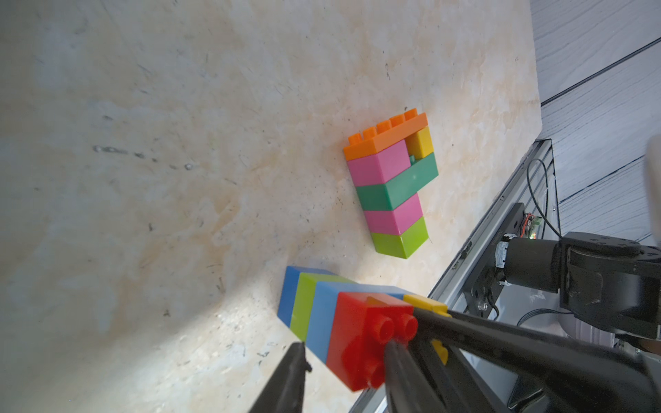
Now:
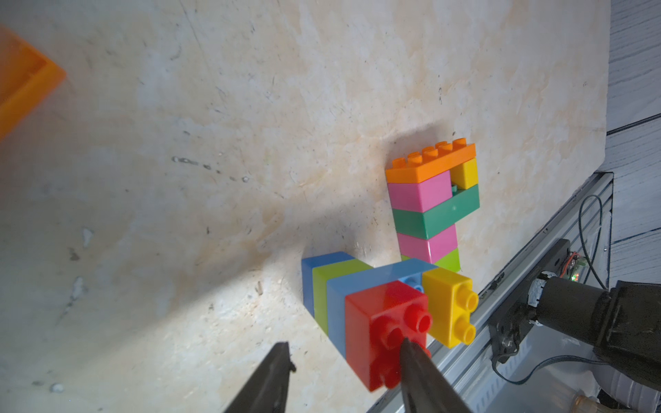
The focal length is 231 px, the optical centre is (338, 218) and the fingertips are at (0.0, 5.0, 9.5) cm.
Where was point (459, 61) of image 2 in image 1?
[400, 37]
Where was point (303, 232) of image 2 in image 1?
[263, 219]
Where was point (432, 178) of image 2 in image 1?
[389, 148]
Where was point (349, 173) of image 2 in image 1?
[305, 154]
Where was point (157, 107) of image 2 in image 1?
[64, 89]
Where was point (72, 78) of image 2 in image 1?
out of view
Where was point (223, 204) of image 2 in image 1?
[165, 196]
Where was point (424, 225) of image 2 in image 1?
[387, 196]
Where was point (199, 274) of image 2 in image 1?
[146, 278]
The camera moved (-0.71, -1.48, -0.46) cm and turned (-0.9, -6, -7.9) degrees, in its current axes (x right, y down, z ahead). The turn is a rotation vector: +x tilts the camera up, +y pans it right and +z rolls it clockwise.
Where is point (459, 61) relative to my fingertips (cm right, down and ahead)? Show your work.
Match in image 1: (400, 37)
Lens distortion: small, but non-square pixels can throw off triangulation
Estimated depth: about 18.9 cm
Right of the camera: about 9.9 cm
Down from the camera: about -12.1 cm
From the fingertips = (right, down, depth) - fingertips = (9.9, -12.1, 18.9) - (0.0, 5.0, 9.5) = (9.9, -17.1, 9.4) cm
Between the fingers? no
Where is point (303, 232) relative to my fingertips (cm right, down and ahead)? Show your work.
Match in image 1: (263, 219)
Lens distortion: small
Without the rotation = (263, 219) rotated by (0.9, 6, 7.9) degrees = (290, 207)
Parallax in y = 207 - 232 = -25 px
Pixels from centre = 207 - 218 = -11 px
Depth = (focal length * move down - pixels from centre * move ahead) / parallax = (231 * (-1.48) - (-11) * (-0.46)) / (-25) = (-341.88 - 5.06) / (-25) = -346.94 / (-25) = 13.9 cm
Right of the camera = (x - centre x) * depth / focal length = (303 - 338) * 13.9 / 231 = -2.1 cm
Down from the camera = (y - centre y) * depth / focal length = (232 - 218) * 13.9 / 231 = 0.8 cm
From the fingertips = (right, down, depth) - fingertips = (-2.1, 0.8, 13.9) - (0.0, 5.0, 9.5) = (-2.1, -4.2, 4.4) cm
Between the fingers? no
